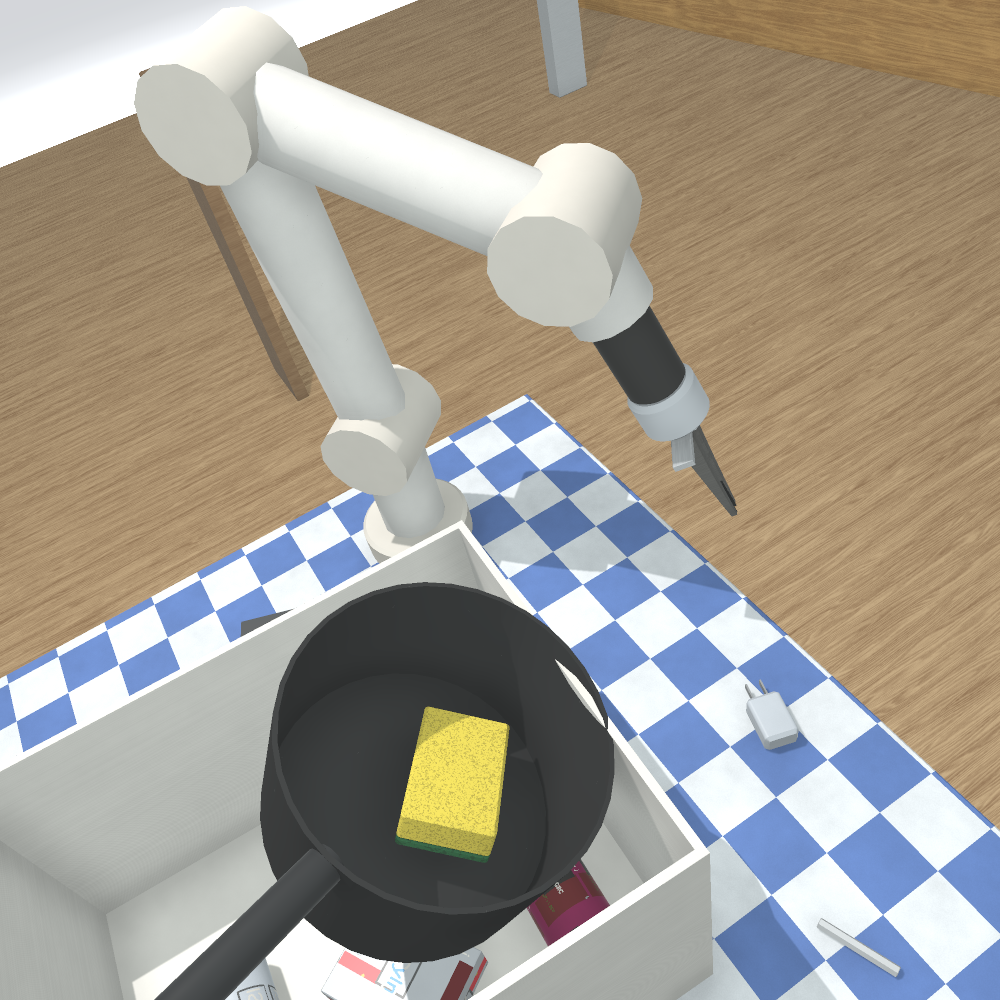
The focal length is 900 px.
[request] What's the range from the camera to the sponge at [455, 785] (cm)?
[reply] 56.4
[request] Of the plug at [771, 719] and the spot at [103, 750], which has the smaller depth?
[reply] spot at [103, 750]
[request] Could you work out the distance between the spot at [985, 276] and the pot at [364, 769] (cm)?
[reply] 234.1
[request] How much is the distance from the plug at [771, 719] to the spot at [268, 579] (cm)?
[reply] 53.8
[request] Range to the pot at [364, 769] (cm)?
[reply] 60.3
[request] How far is the spot at [985, 276] from me, looking through this camera (cm)?
[reply] 235.3
